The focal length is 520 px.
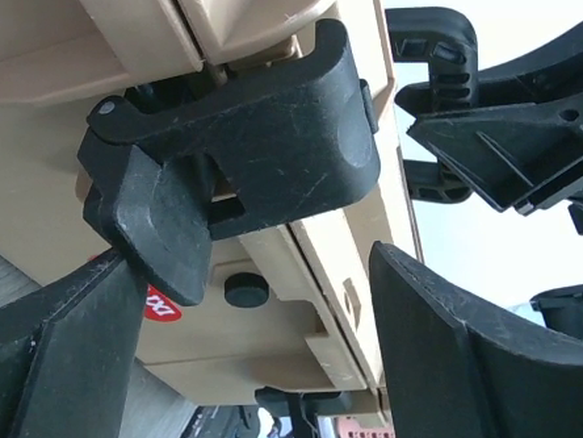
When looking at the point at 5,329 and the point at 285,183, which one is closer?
the point at 5,329

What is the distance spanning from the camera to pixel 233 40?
11.7 centimetres

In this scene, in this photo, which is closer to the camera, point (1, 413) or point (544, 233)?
point (1, 413)

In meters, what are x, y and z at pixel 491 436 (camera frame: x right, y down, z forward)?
(0.027, 0.030, 0.073)

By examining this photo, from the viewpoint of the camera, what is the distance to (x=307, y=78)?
4.31 inches

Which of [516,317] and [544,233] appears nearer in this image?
[516,317]

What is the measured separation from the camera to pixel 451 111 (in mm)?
282

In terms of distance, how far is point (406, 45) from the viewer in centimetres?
26.8

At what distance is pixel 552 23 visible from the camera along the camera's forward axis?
2.523 feet

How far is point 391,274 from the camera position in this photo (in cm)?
12.4

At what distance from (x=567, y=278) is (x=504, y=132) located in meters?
0.735

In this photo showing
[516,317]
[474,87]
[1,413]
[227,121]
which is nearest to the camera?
[1,413]

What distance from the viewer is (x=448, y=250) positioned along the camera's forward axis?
90.8 centimetres

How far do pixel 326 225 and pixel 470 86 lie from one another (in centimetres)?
12.7

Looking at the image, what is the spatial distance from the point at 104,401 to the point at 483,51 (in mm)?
823

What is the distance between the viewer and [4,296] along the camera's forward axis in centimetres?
27.1

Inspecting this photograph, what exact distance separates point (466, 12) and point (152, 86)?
30.54 inches

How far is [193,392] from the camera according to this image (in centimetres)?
38.4

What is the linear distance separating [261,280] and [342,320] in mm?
41

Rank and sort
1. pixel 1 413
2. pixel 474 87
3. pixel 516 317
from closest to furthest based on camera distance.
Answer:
pixel 1 413
pixel 516 317
pixel 474 87

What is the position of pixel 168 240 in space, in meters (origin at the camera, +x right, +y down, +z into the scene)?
(-0.031, 0.005, 0.129)

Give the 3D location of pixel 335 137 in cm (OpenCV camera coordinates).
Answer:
(1.0, -1.9, 12.0)

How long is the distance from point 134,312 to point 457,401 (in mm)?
80
